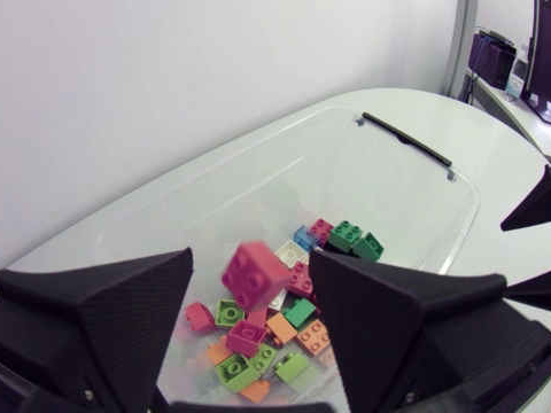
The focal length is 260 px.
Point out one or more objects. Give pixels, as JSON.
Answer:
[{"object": "red brick", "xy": [255, 275]}]

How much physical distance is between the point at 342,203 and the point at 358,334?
27.3 centimetres

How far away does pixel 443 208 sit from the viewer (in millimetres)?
215

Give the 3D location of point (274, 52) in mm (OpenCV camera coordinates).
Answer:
(5, -314, 466)

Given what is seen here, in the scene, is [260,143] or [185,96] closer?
[260,143]

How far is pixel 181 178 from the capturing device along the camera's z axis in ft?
1.499

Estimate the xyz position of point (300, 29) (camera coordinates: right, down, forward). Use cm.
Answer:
(6.3, -37.8, 46.5)

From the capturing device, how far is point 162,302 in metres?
0.071

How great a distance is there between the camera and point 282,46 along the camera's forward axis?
468 millimetres

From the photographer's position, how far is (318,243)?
0.335m

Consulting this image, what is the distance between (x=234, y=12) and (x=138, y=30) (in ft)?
0.573

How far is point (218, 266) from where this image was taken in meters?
0.268

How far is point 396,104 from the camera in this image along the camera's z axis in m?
0.622

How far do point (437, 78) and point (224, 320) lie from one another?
1450 mm

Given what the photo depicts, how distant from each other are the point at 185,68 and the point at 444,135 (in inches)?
23.54

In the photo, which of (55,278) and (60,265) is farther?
(60,265)

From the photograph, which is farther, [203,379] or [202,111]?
[202,111]

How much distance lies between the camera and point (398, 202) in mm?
260
